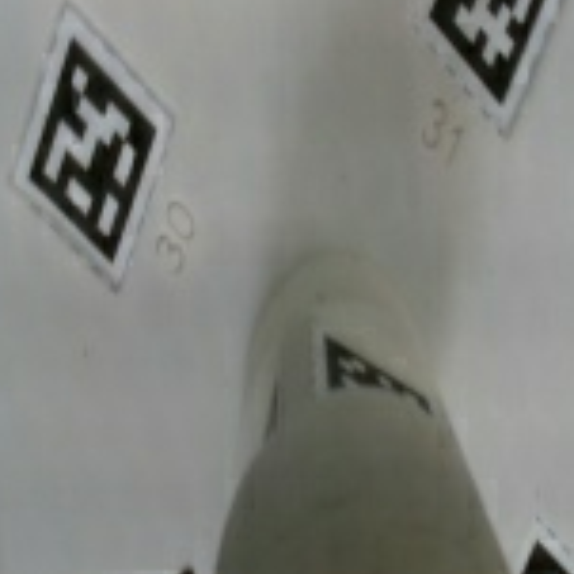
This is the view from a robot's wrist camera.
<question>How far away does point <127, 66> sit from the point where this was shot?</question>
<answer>5.2 in</answer>
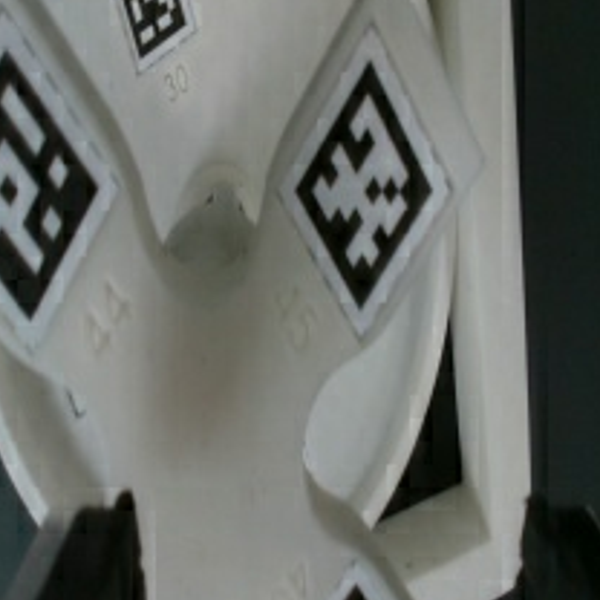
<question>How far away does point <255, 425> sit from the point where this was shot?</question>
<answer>3.7 in</answer>
